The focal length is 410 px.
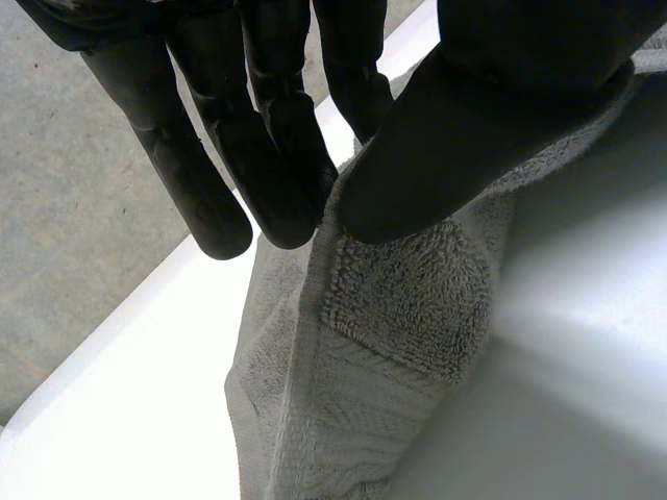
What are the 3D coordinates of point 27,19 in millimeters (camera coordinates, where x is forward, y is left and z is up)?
(565, 427, 326)

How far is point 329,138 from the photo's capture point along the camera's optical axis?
0.621m

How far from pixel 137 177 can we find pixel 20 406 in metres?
0.402

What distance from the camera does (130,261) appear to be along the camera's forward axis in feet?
2.219

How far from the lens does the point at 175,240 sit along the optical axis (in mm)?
703

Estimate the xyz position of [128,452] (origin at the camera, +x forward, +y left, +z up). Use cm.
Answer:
(40.7, 20.6, -20.0)

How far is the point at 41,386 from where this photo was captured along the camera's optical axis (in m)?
0.629

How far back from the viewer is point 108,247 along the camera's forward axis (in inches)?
25.85

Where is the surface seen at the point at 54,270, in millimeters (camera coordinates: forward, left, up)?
(627, 432, -26)

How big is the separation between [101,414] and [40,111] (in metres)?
0.437

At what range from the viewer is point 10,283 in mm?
603

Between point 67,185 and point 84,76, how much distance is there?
166mm

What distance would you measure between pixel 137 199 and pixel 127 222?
4.0 centimetres

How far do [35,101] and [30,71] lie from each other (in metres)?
0.041

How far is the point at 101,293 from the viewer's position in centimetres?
66.3

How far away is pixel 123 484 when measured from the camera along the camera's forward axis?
37.9cm

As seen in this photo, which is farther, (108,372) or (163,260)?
(163,260)

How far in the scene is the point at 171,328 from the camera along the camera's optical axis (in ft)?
1.745

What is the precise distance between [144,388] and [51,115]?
42.6cm
